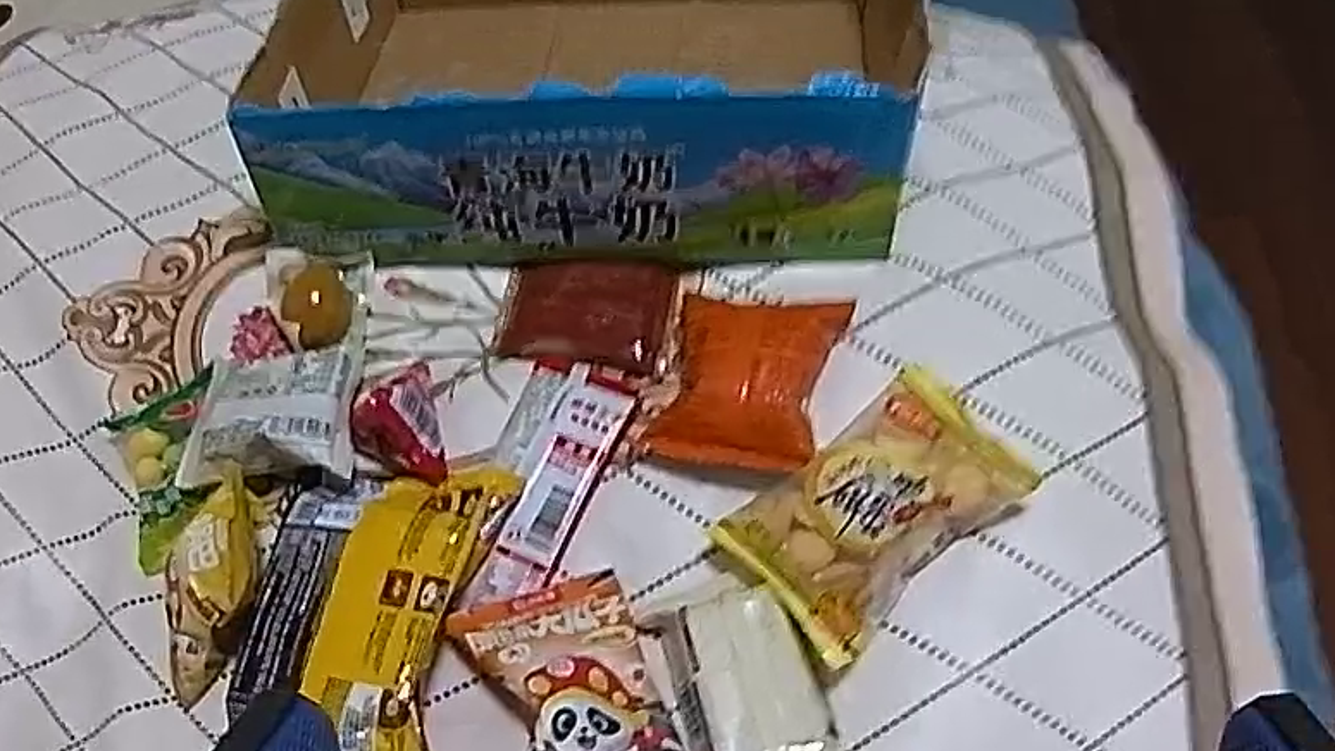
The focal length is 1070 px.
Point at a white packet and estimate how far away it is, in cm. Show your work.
Pixel: (769, 719)
Opposite edges: (676, 725), (820, 685)
Apparent size = √((820 − 676)² + (725 − 685)²) = 149 px
Physical size ≈ 5.8 cm
Depth = focal length × physical size ÷ apparent size = 1070 × 5.8 ÷ 149 = 41.7 cm
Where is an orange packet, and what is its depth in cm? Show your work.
Pixel: (751, 357)
Opposite edges: (671, 359), (812, 398)
Apparent size = √((812 − 671)² + (398 − 359)²) = 146 px
Physical size ≈ 6.6 cm
Depth = focal length × physical size ÷ apparent size = 1070 × 6.6 ÷ 146 = 48.4 cm
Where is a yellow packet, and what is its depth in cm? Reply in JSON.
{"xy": [398, 598], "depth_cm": 39.3}
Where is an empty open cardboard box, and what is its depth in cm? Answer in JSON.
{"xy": [579, 150], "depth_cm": 47.1}
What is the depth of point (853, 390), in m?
0.51
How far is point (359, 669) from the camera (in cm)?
37.5
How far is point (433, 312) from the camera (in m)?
0.50
